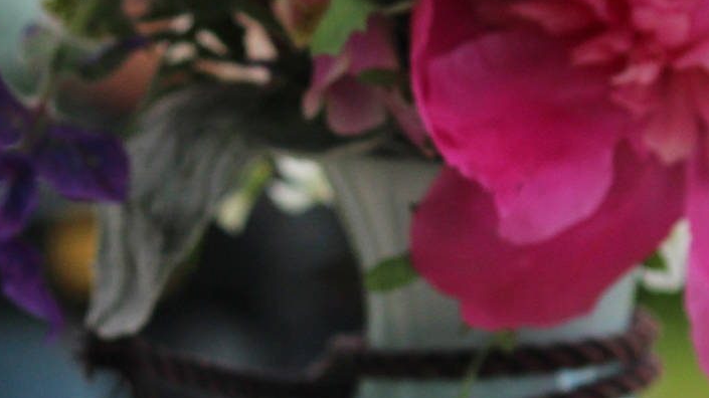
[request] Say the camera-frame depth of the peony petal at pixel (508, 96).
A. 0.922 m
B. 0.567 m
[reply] B. 0.567 m
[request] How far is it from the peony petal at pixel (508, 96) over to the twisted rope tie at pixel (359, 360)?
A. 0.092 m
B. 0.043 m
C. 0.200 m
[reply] A. 0.092 m
